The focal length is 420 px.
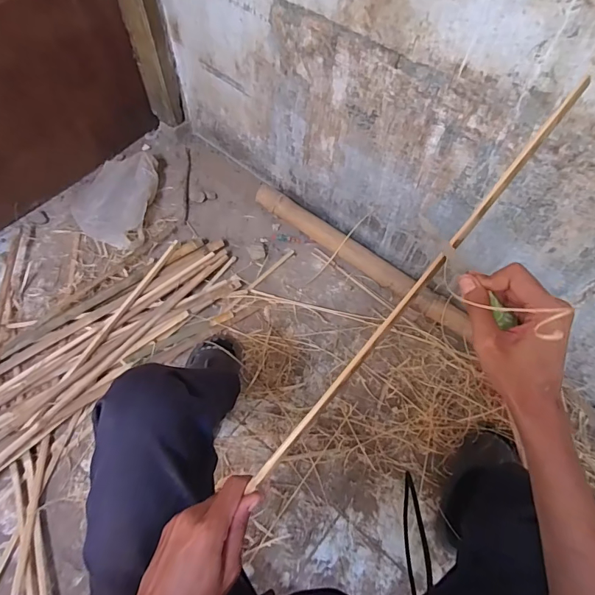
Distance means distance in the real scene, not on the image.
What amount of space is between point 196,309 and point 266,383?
0.278 metres

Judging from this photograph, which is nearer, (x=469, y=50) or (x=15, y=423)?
(x=469, y=50)

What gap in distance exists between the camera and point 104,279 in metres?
1.214

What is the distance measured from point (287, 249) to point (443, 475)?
0.734m

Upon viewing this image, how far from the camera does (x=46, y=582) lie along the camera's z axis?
0.904 m

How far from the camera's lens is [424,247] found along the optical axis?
108.3 centimetres

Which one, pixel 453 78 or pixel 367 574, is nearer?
pixel 453 78

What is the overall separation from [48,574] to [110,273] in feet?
2.359

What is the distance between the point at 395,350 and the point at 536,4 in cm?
77.8

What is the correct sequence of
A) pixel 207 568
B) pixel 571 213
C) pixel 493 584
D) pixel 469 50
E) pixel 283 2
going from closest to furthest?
pixel 207 568 < pixel 493 584 < pixel 469 50 < pixel 571 213 < pixel 283 2

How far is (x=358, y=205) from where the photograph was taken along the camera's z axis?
1157 mm

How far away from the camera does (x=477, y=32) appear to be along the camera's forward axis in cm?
64.8

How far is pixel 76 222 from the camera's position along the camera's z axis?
1.258 m

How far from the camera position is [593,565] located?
0.349 metres

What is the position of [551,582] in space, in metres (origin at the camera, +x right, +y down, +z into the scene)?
(0.234, 0.261, 0.386)

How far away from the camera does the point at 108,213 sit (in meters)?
1.266

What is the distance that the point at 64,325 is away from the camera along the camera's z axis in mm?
1131

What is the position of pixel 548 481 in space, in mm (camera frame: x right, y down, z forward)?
(222, 162, 369)

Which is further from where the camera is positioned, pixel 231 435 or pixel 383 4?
pixel 231 435

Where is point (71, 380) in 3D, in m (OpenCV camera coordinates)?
(-0.553, 0.201, 1.054)

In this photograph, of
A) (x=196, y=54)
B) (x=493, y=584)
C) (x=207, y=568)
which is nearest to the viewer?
(x=207, y=568)

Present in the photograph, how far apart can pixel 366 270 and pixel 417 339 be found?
0.802 feet

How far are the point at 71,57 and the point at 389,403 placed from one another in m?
1.237
